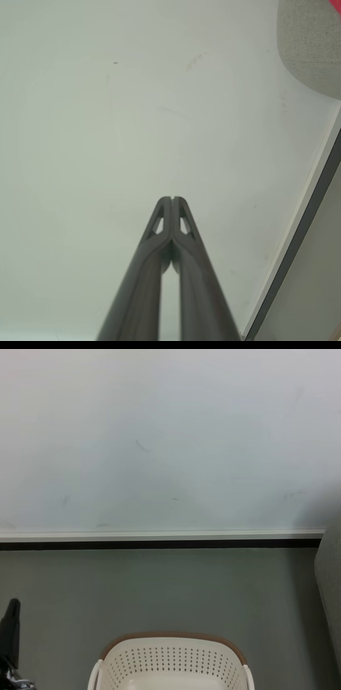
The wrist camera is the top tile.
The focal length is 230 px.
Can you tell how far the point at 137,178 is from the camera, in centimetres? Roughly 61.1 centimetres.
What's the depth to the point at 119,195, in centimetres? Roughly 63.1 centimetres.
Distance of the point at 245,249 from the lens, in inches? Roughly 28.7 inches.
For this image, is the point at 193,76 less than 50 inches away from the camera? Yep.
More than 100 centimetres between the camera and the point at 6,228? Nope.
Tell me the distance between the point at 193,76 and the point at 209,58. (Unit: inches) Roughly 1.9 inches.
